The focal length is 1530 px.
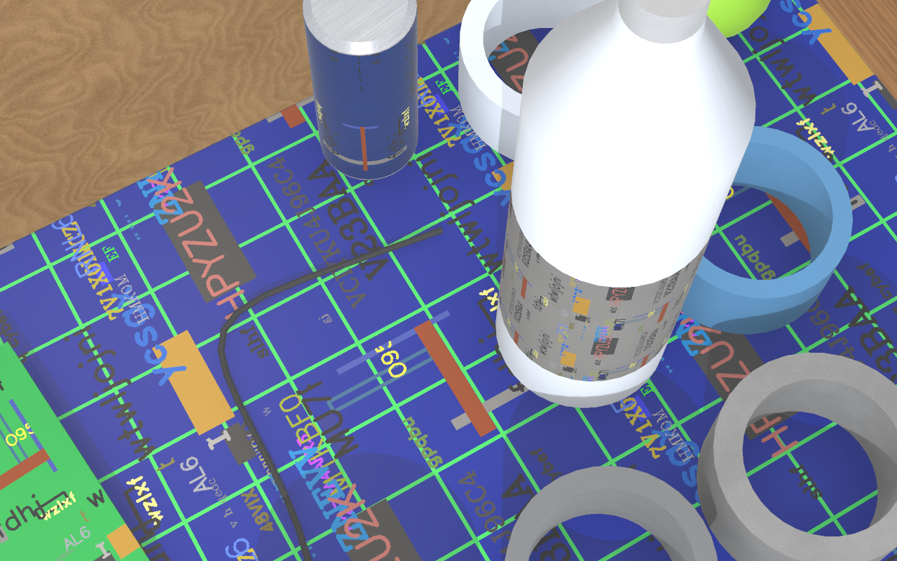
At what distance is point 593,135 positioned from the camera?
1.795 ft

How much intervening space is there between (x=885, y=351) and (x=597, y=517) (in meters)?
0.175

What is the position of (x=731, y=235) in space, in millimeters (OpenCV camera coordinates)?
(150, -24, 812)

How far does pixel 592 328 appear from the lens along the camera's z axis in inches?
26.51

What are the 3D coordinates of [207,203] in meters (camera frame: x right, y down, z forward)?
(-0.128, -0.041, 0.815)

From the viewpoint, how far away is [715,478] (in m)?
0.713

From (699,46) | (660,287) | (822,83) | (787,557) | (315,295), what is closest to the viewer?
(699,46)

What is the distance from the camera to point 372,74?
0.719m

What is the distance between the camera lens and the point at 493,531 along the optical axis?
747 mm

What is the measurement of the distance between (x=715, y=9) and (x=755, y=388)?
210 mm

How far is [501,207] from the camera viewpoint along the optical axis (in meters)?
0.816

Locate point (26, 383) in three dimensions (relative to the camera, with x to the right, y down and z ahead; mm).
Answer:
(-208, 51, 757)

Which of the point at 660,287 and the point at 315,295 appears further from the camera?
the point at 315,295

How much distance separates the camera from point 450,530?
0.747m

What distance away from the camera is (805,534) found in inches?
27.53

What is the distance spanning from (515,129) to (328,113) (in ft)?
0.328

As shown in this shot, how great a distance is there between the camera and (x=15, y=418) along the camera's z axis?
0.750 m

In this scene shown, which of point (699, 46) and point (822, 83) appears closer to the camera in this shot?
point (699, 46)

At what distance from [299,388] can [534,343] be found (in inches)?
5.13

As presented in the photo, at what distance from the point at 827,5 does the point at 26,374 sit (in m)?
1.316

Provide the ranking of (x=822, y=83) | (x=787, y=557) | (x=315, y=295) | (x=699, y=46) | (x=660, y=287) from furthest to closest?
(x=822, y=83), (x=315, y=295), (x=787, y=557), (x=660, y=287), (x=699, y=46)

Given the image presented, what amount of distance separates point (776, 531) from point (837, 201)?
0.173m

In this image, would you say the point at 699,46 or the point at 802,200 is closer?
the point at 699,46
